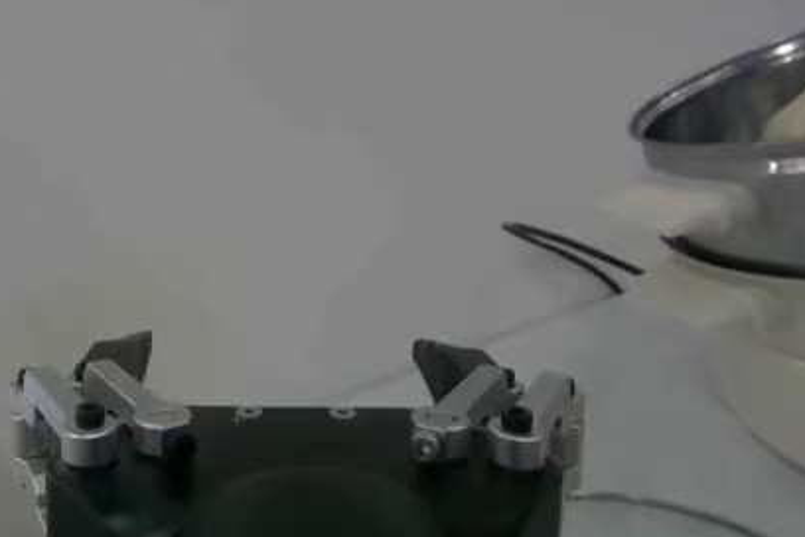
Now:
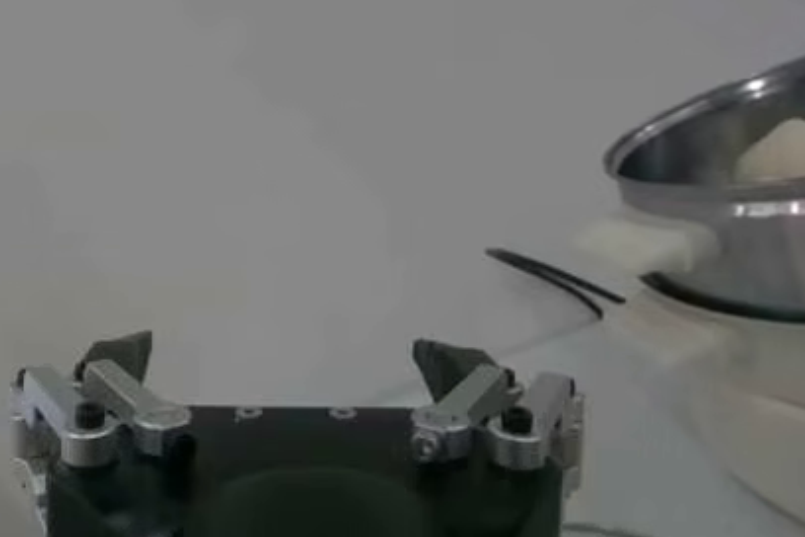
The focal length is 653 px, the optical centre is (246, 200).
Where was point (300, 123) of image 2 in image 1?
[313, 98]
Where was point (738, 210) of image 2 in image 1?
[772, 167]
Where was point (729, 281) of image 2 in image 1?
[763, 241]
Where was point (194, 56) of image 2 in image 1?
[204, 30]
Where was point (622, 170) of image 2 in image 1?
[648, 134]
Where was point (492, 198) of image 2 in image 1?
[507, 172]
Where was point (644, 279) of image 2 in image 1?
[672, 244]
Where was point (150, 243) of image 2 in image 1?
[162, 222]
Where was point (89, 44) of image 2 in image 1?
[98, 19]
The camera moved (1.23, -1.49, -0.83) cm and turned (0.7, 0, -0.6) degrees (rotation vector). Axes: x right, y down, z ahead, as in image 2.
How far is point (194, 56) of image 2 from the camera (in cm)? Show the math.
Same point in image 1: (204, 30)
Lens distortion: small
With the camera's turn undone = (204, 30) rotated by (-0.7, 0, 0.6) degrees = (206, 38)
Shift in y = 38 - 56 = -18 px
Pixels from centre = 38 - 200 = -162 px
Depth = (focal length * move down - pixels from centre * move ahead) / shift = (653 * (-1.49) - (-162) * (-0.83)) / (-18) = (-972.97 - 134.46) / (-18) = -1107.43 / (-18) = 61.5 cm
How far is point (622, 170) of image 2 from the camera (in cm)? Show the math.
Same point in image 1: (648, 134)
Lens distortion: small
With the camera's turn undone = (648, 134) rotated by (-0.7, 0, 0.6) degrees = (648, 146)
Shift in x = 648 - 622 = 26 px
Pixels from centre = 648 - 246 = 402 px
Depth = (focal length * move right - pixels from centre * move ahead) / shift = (653 * 1.23 - 402 * (-0.83)) / 26 = (803.19 - (-333.66)) / 26 = 1136.85 / 26 = 43.7 cm
